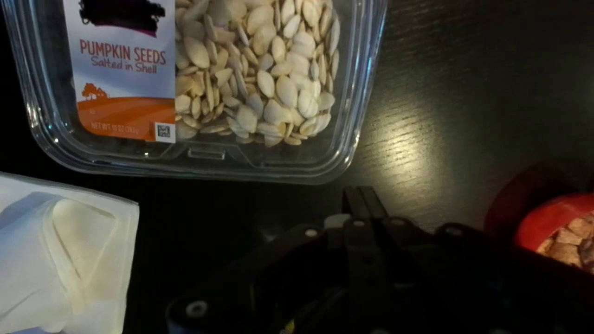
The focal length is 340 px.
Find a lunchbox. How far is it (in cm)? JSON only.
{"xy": [260, 74], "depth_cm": 20.6}
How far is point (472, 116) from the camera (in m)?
0.29
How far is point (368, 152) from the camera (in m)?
0.29
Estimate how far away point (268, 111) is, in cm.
21.6
